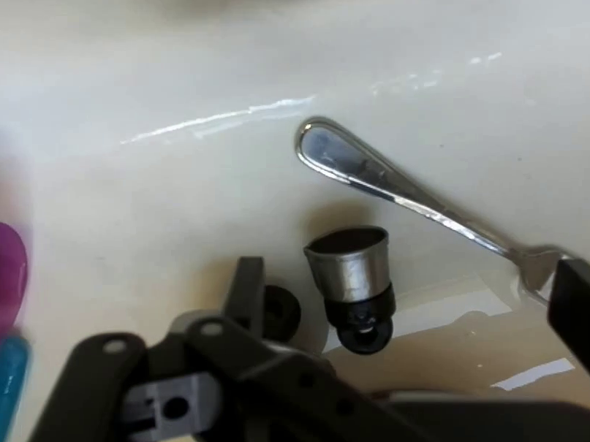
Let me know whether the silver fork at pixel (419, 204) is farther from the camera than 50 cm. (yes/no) No
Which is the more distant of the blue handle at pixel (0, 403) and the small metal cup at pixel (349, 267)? That's the blue handle.
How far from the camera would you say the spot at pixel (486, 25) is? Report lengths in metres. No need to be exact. The camera is 0.26 m from the spot at pixel (486, 25).
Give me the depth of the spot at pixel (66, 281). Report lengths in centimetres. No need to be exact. About 28 cm.
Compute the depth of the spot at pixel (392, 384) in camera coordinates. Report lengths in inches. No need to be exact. I'd estimate 12 in.
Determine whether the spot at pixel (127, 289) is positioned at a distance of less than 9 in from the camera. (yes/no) No
